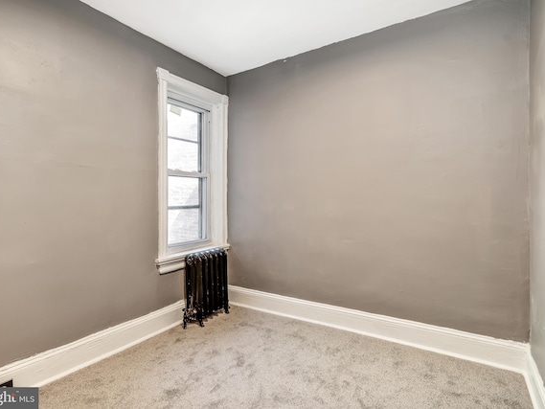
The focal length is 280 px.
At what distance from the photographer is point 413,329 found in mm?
2212

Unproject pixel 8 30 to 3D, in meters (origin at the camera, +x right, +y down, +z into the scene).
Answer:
(-1.55, -1.03, 1.71)

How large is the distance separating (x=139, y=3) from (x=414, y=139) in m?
2.25

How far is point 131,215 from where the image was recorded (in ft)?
7.67

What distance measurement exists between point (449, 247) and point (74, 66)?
298cm

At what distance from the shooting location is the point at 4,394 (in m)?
1.59

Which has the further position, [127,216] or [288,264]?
[288,264]

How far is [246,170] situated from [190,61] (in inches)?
46.8

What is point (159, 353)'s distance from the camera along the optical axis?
7.04ft

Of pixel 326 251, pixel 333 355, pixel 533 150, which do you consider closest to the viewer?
pixel 533 150

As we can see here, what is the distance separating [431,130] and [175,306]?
2637 mm

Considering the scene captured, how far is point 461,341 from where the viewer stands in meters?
2.04

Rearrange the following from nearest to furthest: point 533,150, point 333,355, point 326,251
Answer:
point 533,150 < point 333,355 < point 326,251

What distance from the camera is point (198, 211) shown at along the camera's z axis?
10.4 ft

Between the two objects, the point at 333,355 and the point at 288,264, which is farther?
the point at 288,264

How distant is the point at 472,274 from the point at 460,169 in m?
0.76

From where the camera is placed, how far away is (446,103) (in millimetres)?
2079

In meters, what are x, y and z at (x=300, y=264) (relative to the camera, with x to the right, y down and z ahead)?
(0.27, 0.59, 2.79)

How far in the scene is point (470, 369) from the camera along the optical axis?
6.20 ft

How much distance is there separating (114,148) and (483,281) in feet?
9.46

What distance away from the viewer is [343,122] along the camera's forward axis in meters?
2.51

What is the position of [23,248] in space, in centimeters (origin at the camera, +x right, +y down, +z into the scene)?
(-153, 27, 179)
